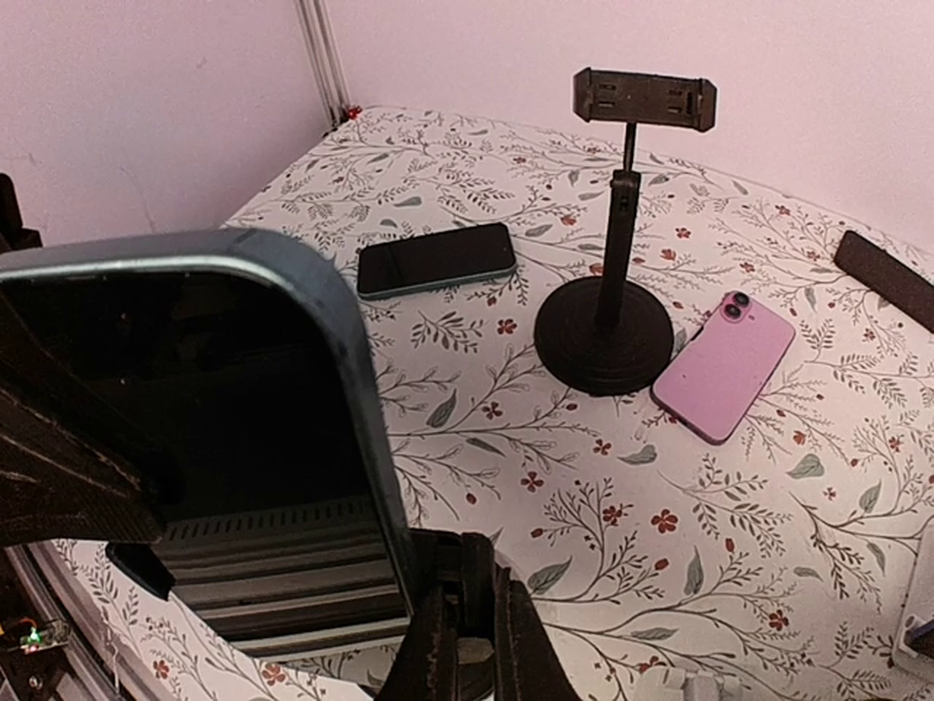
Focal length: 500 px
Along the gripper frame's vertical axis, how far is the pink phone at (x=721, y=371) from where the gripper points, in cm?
Down: 7.8cm.
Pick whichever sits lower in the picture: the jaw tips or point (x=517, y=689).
Point (x=517, y=689).
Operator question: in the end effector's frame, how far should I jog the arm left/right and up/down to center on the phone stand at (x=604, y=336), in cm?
Right: 10.3cm; down: 6.2cm.
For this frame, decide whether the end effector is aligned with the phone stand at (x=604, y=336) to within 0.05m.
No.
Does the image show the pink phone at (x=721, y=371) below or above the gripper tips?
Above.
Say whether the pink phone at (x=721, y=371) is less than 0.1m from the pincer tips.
No.
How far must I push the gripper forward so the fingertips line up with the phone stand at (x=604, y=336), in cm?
27.4cm.
